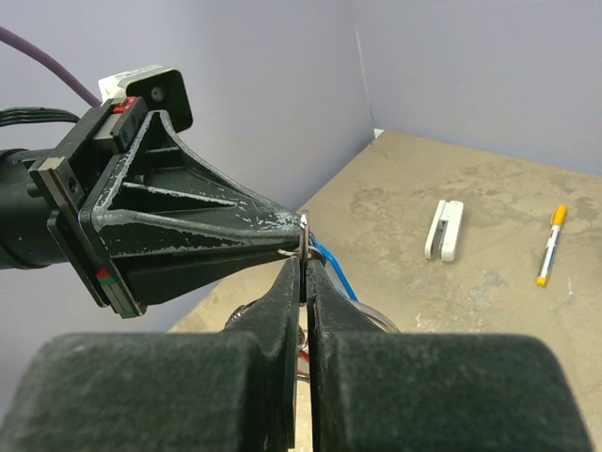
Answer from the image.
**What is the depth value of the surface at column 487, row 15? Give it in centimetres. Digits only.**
52.0

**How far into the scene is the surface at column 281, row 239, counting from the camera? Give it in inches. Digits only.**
5.9

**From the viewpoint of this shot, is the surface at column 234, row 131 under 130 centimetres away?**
Yep.

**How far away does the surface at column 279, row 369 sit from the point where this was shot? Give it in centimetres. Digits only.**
4.4

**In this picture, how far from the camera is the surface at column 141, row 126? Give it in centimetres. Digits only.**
19.0

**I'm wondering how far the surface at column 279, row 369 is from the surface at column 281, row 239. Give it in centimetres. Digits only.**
10.7

